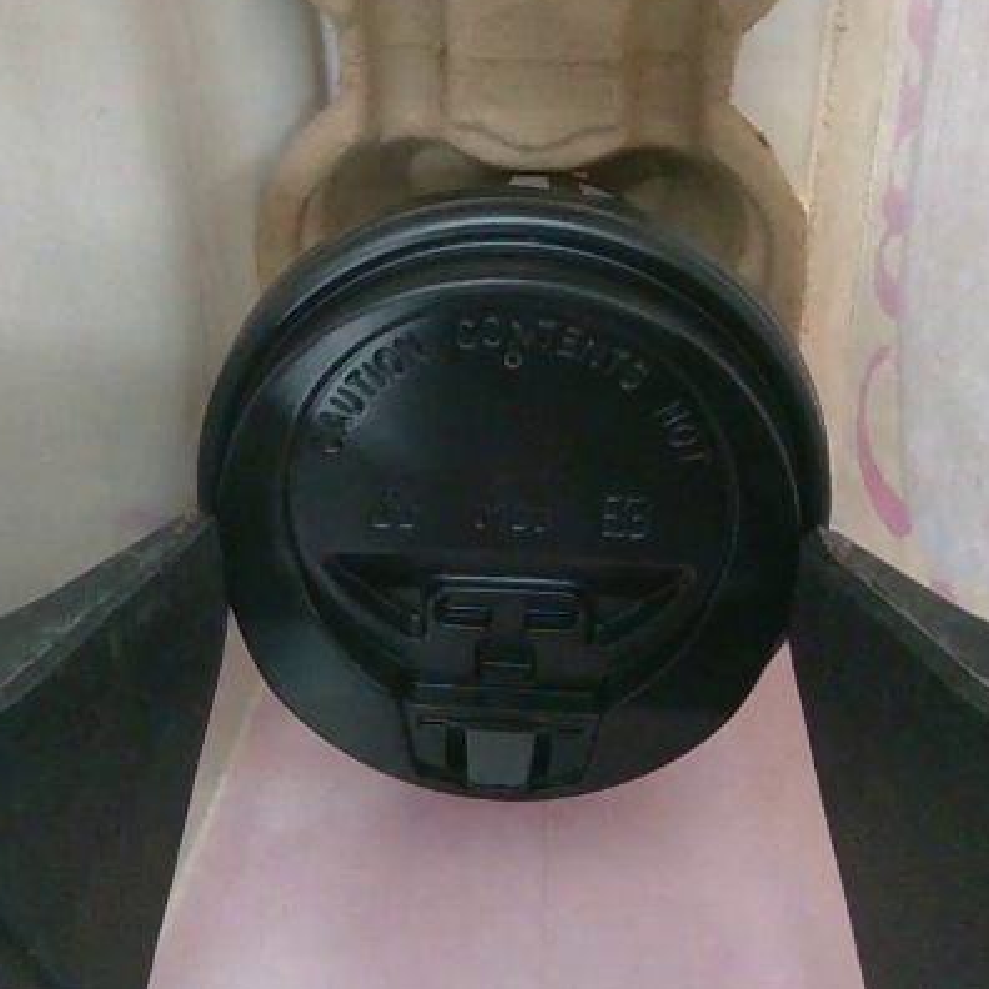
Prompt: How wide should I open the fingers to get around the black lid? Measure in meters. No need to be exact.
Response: 0.08m

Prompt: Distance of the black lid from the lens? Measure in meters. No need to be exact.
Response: 0.13m

